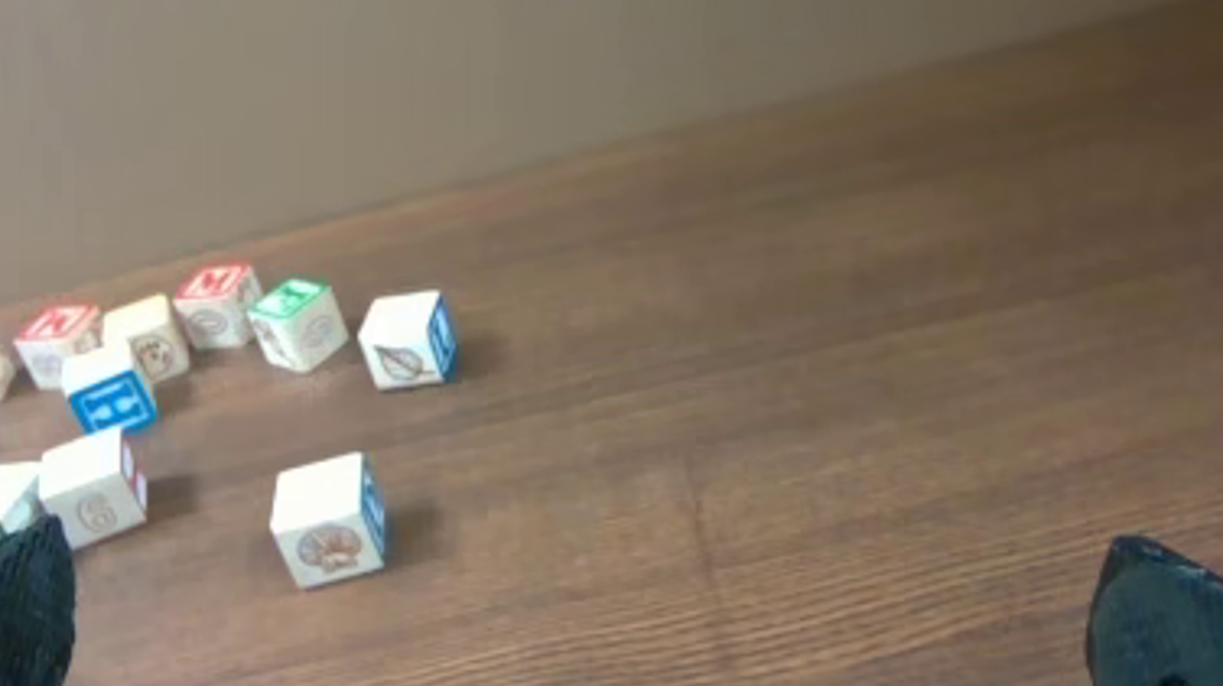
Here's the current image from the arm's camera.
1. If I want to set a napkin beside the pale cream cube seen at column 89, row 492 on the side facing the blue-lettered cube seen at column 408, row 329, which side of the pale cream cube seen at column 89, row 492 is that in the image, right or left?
right
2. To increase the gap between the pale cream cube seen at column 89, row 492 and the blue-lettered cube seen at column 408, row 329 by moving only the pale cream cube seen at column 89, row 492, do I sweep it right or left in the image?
left
